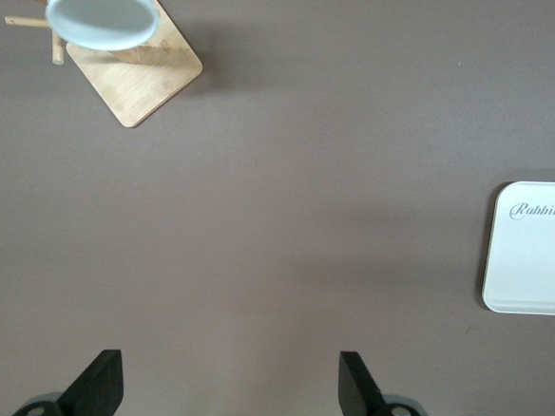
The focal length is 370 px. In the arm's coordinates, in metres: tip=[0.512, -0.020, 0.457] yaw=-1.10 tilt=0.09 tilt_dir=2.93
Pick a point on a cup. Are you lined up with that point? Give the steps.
Cup: pixel (93, 24)
Where the gripper would land: (262, 226)
Offset right in the image ≈ -0.138 m
Offset up in the image ≈ 0.222 m
Image right, in the arm's axes = (cos(yaw), sin(yaw)) = (cos(-1.10), sin(-1.10)) = (0.454, -0.891)
Image up, in the arm's axes = (-sin(yaw), cos(yaw)) = (0.891, 0.454)
Move = offset right * image right + offset up * image up = -0.138 * (0.454, -0.891) + 0.222 * (0.891, 0.454) = (0.135, 0.224) m
Goal = tip + move = (0.512, -0.020) + (0.135, 0.224) = (0.647, 0.204) m
Distance to move = sqrt(0.135^2 + 0.224^2) = 0.262 m
Lined up (within 0.02 m)? 0.262 >= 0.02, so no
